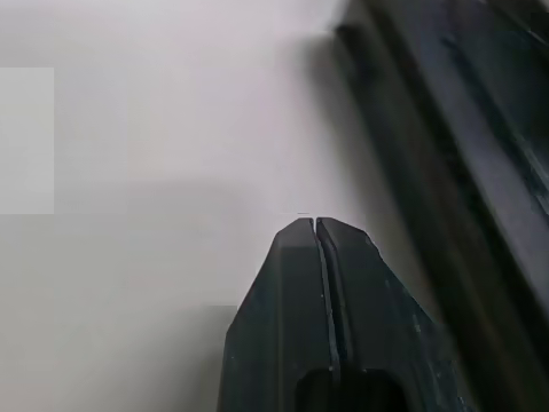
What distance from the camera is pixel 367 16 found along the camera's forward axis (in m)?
0.147

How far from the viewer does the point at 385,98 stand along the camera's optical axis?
13.7 cm

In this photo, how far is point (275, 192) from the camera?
0.405 feet

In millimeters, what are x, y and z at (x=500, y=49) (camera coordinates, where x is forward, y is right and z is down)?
(137, 70, -48)

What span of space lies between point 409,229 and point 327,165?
30mm

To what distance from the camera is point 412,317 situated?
64 mm

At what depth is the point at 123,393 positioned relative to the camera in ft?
0.296

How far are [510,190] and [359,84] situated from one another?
6.3 cm

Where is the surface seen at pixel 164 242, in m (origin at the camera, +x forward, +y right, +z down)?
(0.109, -0.026, 0.009)

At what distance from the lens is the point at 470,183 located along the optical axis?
0.351 feet

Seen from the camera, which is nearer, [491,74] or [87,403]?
[87,403]

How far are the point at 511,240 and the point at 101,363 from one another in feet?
0.297

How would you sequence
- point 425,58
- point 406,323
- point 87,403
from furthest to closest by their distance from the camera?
1. point 425,58
2. point 87,403
3. point 406,323

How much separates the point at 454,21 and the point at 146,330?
128mm

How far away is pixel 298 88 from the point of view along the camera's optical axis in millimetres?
150

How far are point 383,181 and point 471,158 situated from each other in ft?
0.100

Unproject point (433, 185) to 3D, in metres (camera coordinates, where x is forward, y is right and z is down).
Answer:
(0.116, 0.041, -0.005)

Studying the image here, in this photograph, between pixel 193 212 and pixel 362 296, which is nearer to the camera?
pixel 362 296

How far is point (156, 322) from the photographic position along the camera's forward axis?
0.099 metres

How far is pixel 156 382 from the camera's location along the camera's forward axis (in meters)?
0.092

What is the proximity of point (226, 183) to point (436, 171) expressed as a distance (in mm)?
55

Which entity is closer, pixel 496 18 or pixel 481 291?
pixel 481 291

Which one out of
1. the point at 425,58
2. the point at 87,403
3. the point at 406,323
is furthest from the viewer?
the point at 425,58
